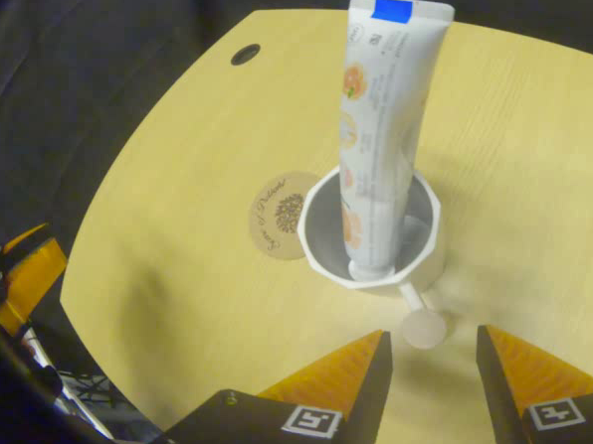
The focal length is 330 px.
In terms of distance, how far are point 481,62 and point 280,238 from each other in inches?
11.58

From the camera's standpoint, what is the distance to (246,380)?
27.7cm

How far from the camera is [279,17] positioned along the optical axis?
0.499 metres

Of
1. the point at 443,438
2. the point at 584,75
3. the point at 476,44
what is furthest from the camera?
the point at 476,44

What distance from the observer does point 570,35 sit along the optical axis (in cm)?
25.6

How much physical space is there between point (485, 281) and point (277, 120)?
0.293m

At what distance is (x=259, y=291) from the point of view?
299 mm

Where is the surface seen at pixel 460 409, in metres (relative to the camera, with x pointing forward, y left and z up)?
(0.178, -0.101, -0.158)

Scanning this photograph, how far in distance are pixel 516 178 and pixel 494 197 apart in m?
0.028

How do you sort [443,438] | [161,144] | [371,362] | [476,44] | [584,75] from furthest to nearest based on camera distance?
[161,144] → [476,44] → [584,75] → [443,438] → [371,362]

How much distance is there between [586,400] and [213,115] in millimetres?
490

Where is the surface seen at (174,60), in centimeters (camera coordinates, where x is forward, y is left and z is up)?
(98.2, 49.6, 61.1)

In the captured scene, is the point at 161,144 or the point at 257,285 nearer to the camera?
the point at 257,285

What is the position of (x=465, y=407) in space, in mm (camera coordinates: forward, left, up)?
(177, -104, -156)

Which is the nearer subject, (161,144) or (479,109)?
(479,109)

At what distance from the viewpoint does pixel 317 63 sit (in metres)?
0.381

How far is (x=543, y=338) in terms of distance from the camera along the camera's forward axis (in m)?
0.165

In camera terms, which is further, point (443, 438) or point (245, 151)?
point (245, 151)

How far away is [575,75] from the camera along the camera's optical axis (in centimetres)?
20.9

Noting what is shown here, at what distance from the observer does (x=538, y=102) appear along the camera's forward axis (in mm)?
222

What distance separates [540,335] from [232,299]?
0.882 feet

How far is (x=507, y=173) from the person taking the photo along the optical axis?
0.218 m
